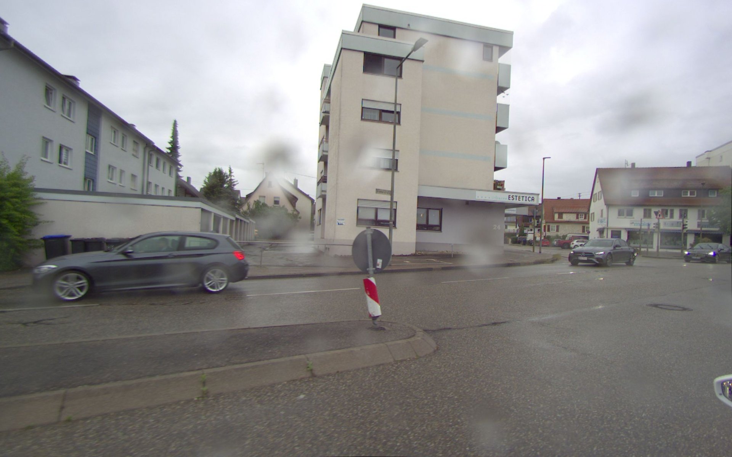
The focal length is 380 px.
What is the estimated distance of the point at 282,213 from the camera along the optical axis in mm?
58759

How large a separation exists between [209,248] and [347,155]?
47.2ft

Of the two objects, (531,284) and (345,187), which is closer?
(531,284)

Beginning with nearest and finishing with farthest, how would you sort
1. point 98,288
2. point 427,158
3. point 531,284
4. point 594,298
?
point 98,288
point 594,298
point 531,284
point 427,158

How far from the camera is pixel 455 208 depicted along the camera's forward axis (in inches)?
1007

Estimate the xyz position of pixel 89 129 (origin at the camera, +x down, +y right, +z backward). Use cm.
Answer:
(-617, -1762, -2365)

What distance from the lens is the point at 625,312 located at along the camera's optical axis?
23.6 feet

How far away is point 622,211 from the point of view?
56273 millimetres

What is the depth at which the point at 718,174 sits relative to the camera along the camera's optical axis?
2184 inches

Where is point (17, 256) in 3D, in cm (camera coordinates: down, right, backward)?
(81, -1188, -1270)

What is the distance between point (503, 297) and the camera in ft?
28.3

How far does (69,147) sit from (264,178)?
37.1 meters

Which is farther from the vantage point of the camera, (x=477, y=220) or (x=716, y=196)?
(x=716, y=196)

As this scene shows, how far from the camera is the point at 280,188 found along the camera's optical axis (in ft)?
194

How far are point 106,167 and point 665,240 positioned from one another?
225ft

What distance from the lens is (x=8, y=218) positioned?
40.2 ft

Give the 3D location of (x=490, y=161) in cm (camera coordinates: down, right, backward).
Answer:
(-469, 855, -2626)

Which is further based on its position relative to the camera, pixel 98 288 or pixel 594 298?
pixel 594 298

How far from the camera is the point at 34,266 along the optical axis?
42.3 ft

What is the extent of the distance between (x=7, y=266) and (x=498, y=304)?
1511 cm

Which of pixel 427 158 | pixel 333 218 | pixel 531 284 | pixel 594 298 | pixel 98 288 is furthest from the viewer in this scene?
pixel 427 158

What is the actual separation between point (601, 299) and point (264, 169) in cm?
6037

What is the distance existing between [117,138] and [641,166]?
229ft
